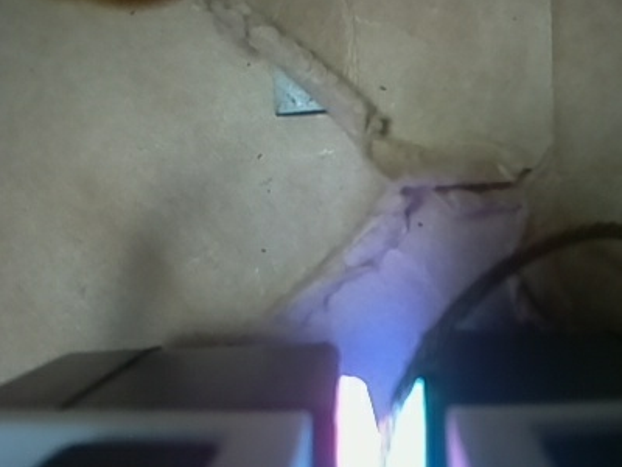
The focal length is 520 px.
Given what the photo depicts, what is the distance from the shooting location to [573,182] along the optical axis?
0.212 feet

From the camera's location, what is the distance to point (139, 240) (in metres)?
0.072

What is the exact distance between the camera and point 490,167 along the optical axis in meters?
0.066

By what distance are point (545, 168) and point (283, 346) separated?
4.1 centimetres

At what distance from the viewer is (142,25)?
0.237 ft

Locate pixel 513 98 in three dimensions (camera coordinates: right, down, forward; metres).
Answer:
(0.027, -0.018, 0.066)

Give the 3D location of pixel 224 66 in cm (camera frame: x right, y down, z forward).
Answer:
(-1.2, -2.3, 7.1)

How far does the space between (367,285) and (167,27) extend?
1.79 inches

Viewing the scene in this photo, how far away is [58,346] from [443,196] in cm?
5.6

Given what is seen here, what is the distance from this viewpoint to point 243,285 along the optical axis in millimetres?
70

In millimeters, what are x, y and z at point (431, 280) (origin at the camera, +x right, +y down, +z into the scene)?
(16, 6, 67)

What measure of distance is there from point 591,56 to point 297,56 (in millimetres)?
40

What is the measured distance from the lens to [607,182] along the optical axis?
0.064m

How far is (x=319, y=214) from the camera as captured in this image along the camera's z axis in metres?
0.069

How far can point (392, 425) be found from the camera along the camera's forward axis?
0.067 m

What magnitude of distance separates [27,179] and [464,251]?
2.42 inches

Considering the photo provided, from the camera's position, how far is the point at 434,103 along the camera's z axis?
67mm

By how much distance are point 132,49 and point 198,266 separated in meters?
0.032
